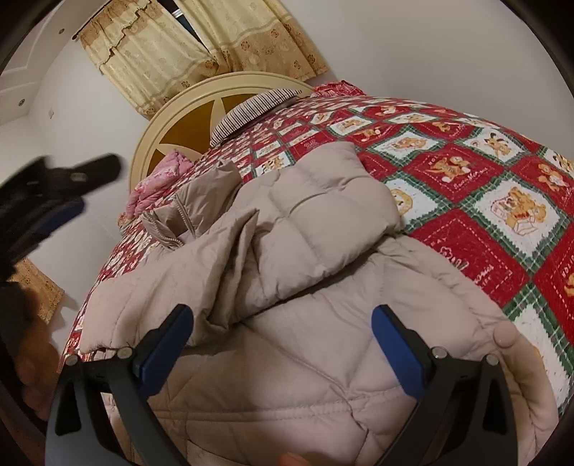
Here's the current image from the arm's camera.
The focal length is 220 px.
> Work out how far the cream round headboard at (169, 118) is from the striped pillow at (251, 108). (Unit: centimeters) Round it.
70 centimeters
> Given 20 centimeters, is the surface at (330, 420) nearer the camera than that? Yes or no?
yes
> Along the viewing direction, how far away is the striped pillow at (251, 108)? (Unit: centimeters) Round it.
111 centimeters
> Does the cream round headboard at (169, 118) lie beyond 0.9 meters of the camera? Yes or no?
yes
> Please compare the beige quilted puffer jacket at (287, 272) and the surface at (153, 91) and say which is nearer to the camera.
the beige quilted puffer jacket at (287, 272)
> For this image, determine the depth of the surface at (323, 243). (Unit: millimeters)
148 millimeters
